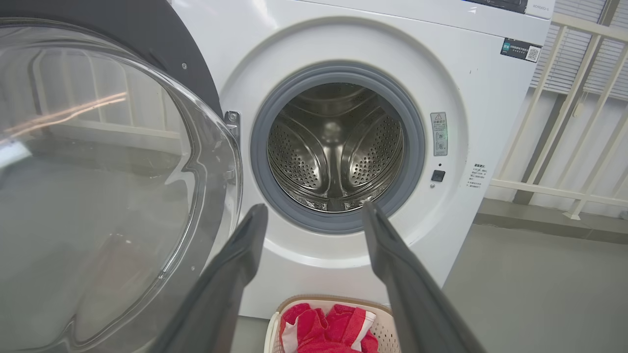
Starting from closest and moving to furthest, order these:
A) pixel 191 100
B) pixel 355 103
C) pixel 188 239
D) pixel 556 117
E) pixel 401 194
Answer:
pixel 191 100, pixel 188 239, pixel 401 194, pixel 355 103, pixel 556 117

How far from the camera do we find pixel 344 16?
1.202ft

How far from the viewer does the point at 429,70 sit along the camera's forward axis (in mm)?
401

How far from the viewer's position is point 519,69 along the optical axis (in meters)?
0.38

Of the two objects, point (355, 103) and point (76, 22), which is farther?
point (355, 103)

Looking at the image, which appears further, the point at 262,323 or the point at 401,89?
the point at 262,323

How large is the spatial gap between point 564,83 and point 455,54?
1.49 metres

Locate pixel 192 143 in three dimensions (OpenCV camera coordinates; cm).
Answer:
(-16.0, -6.0, 30.7)

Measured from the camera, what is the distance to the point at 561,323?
2.554 feet

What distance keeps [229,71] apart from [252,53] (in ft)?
0.16

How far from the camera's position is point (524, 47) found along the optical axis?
0.37 m

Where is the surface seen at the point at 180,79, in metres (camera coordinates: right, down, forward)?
(-0.169, -0.140, 0.293)

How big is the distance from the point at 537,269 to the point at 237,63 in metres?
1.45

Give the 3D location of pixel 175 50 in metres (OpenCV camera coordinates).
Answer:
(-0.167, -0.168, 0.277)

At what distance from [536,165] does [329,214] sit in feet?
5.51

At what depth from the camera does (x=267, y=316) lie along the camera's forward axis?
2.066ft

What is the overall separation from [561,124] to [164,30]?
1.95 metres

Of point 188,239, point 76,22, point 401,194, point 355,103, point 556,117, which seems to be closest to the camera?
point 76,22

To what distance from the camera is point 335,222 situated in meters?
0.54

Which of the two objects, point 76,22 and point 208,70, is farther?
point 208,70

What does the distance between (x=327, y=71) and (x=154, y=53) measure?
0.856 feet

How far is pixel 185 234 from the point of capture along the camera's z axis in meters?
0.35

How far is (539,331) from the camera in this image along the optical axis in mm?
743
